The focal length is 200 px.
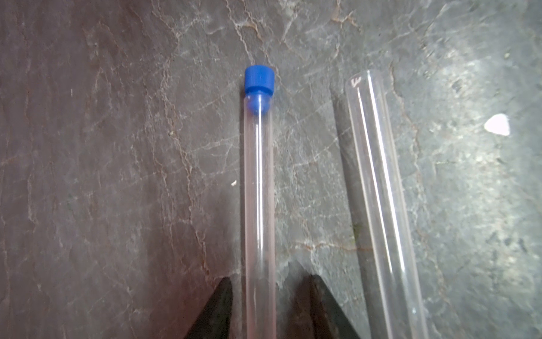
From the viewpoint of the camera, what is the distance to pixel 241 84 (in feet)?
0.393

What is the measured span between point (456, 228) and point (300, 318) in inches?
3.13

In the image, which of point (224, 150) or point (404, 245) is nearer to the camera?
point (404, 245)

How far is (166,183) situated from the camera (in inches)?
5.08

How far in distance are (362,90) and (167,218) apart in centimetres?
13.0

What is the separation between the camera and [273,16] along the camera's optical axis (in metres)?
0.117

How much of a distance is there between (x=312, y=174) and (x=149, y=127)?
11.2 centimetres

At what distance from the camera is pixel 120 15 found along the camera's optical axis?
155 mm

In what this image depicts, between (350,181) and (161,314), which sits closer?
(350,181)

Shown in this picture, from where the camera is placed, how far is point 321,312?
0.074 meters

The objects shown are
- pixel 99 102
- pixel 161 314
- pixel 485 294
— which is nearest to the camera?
pixel 485 294

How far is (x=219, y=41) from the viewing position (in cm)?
12.7

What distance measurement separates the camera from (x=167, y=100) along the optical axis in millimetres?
135

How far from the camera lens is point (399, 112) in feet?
0.309

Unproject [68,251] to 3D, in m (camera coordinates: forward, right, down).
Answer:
(0.150, -0.151, 0.057)

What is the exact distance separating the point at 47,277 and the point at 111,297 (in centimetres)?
6.7

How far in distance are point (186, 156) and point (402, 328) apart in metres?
0.137

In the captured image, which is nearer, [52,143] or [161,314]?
[161,314]

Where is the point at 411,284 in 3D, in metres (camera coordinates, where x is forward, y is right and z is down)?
(0.087, 0.061, 0.047)

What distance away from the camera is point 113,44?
15.4 centimetres

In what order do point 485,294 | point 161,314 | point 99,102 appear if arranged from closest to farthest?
point 485,294, point 161,314, point 99,102

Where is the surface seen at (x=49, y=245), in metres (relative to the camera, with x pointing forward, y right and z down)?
(0.156, -0.171, 0.055)

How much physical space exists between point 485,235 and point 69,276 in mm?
248
